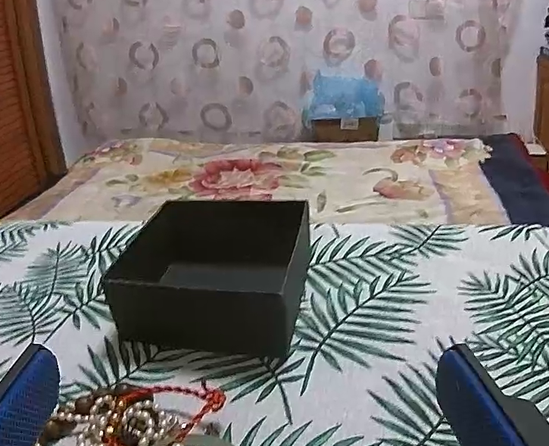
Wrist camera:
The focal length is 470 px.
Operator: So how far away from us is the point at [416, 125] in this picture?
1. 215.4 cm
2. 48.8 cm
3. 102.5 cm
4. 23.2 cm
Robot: 1.
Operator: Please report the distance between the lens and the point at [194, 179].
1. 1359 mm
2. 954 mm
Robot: 1.
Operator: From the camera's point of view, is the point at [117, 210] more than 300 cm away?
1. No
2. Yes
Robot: 1.
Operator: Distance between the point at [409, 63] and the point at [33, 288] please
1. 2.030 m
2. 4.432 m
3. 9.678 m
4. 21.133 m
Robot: 1.
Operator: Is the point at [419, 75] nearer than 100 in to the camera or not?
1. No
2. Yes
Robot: 2.
